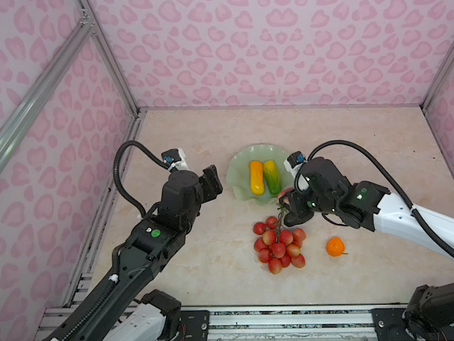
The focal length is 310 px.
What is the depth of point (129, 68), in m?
1.118
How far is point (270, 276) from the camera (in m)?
0.816
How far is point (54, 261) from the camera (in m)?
0.813
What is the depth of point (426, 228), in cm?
47.2
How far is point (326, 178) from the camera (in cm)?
59.1
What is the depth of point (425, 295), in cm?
65.0
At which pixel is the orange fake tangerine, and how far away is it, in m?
(335, 247), 0.838 m
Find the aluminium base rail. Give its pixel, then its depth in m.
(269, 334), 0.739 m
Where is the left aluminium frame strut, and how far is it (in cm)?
(84, 27), 90.9 cm
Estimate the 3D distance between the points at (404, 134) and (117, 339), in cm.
106.3
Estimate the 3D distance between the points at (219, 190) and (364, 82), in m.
0.763
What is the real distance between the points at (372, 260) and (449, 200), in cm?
34.9
